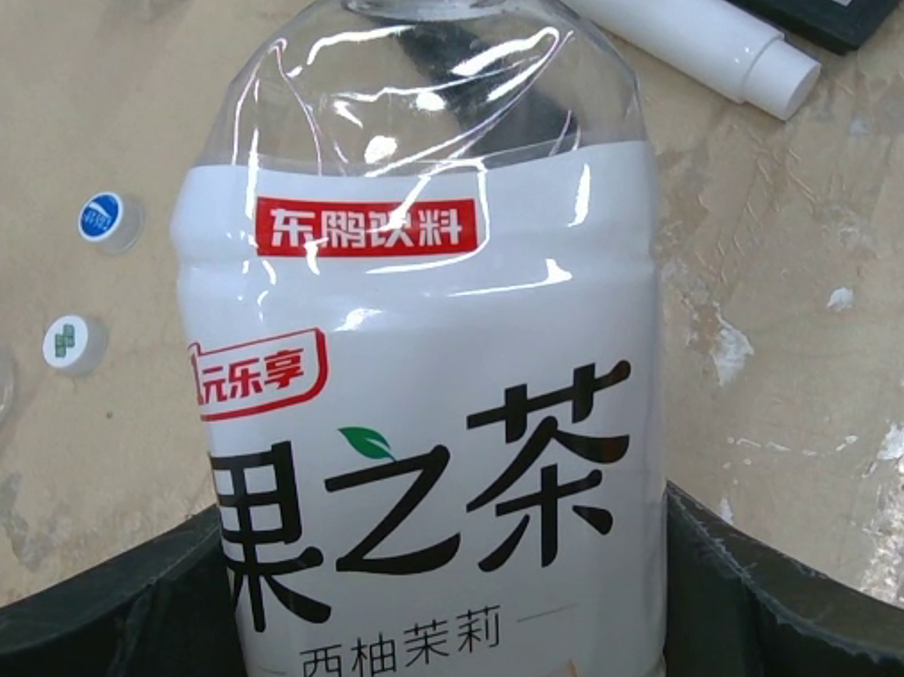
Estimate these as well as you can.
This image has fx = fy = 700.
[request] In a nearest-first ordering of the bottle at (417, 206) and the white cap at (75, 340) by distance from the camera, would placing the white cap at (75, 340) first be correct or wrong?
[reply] wrong
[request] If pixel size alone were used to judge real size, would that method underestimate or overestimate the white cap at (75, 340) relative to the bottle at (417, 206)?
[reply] underestimate
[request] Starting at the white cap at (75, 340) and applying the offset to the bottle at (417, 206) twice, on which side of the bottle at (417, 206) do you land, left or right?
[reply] right
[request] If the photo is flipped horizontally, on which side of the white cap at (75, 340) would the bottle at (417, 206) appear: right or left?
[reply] left
